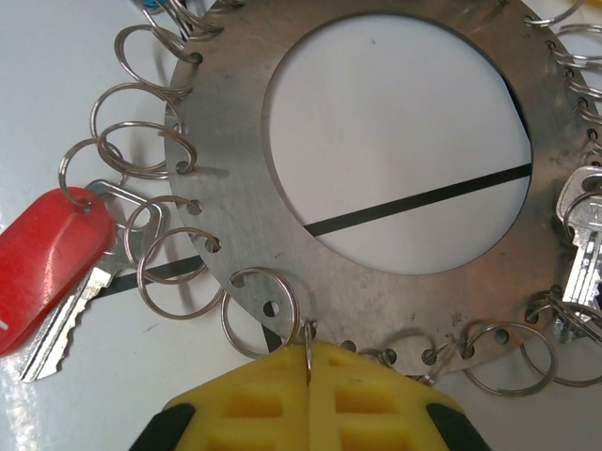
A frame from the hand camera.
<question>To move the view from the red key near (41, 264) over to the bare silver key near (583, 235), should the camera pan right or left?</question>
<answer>right</answer>
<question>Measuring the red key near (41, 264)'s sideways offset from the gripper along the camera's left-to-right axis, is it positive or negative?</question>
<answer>negative</answer>
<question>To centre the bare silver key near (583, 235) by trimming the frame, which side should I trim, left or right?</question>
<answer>left</answer>
